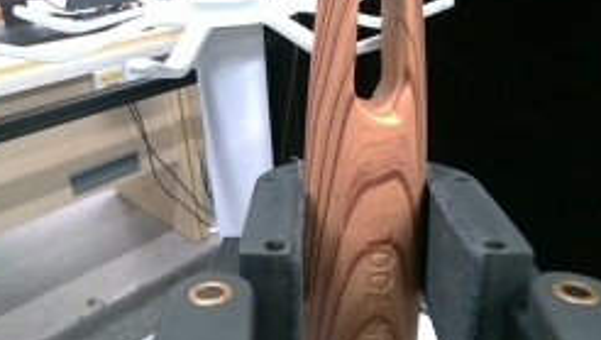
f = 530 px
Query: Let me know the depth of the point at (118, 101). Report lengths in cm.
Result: 115.7 centimetres
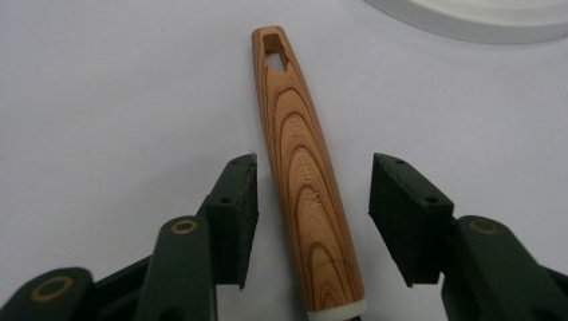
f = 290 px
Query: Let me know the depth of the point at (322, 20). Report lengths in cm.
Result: 14.7 centimetres
